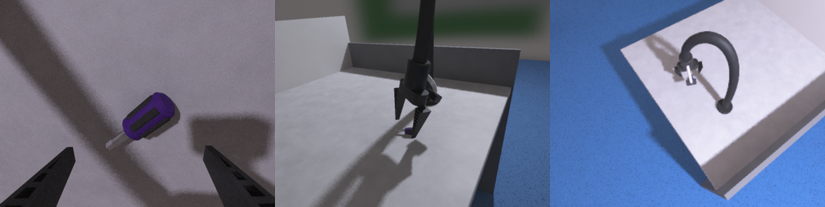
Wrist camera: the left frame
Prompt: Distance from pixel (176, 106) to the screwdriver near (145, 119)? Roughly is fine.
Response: Somewhere around 3 centimetres.

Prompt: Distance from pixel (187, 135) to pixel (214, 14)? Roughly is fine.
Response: Somewhere around 9 centimetres.

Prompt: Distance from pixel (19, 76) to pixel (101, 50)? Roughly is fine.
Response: Somewhere around 8 centimetres.

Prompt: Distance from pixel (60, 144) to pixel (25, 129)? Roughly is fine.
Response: Somewhere around 4 centimetres.

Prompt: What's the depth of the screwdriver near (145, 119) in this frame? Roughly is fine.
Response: Approximately 11 centimetres.

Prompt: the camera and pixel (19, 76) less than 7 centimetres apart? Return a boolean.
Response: False

